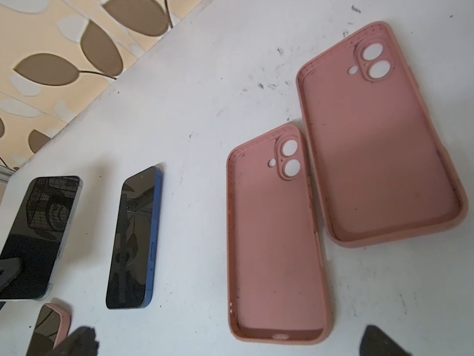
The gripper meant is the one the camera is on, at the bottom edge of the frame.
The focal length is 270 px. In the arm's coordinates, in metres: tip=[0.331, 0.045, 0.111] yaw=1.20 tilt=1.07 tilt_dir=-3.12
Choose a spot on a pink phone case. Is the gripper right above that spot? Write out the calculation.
Pink phone case: pixel (278, 309)
Where the gripper would land: (312, 340)
Error right in the image ≈ -0.022 m
Error up in the image ≈ 0.017 m
Image right, in the arm's axes = (cos(yaw), sin(yaw)) = (cos(1.20), sin(1.20)) = (0.362, 0.932)
Image up, in the arm's axes = (-sin(yaw), cos(yaw)) = (-0.932, 0.362)
Move = error right × image right + error up × image up = -0.022 × (0.362, 0.932) + 0.017 × (-0.932, 0.362) = (-0.024, -0.014) m
Target = tip + move = (0.331, 0.045) + (-0.024, -0.014) = (0.307, 0.031) m
Distance to move = √((-0.024)² + (-0.014)²) = 0.028 m
Lined up (within 0.02 m)? 0.028 ≥ 0.02, so no
